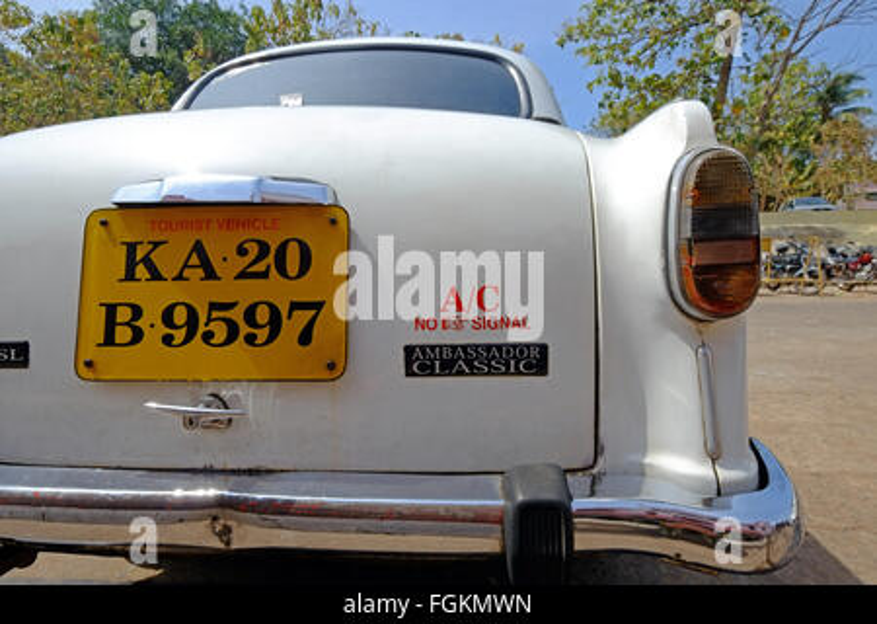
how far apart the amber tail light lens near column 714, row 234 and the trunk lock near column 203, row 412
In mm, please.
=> 669
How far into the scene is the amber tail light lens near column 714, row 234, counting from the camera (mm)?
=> 886
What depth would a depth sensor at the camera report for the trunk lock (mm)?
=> 889
